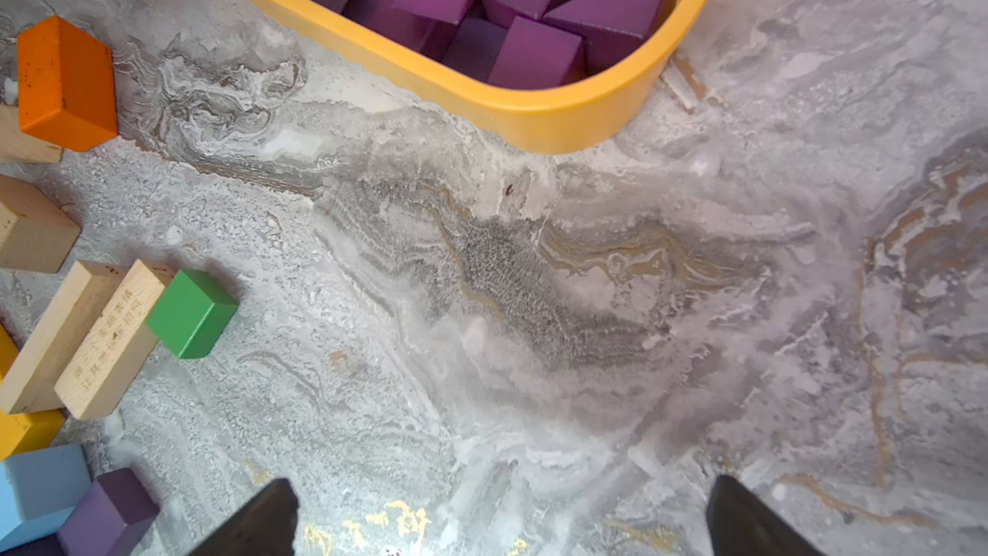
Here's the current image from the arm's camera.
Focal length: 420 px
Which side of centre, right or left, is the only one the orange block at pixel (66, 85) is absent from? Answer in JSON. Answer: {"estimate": "right"}
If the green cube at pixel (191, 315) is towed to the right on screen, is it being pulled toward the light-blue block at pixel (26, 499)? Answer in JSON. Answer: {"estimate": "no"}
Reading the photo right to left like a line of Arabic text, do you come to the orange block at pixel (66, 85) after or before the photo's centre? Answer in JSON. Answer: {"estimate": "after"}
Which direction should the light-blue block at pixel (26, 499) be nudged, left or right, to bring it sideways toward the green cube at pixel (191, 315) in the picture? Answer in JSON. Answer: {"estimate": "right"}
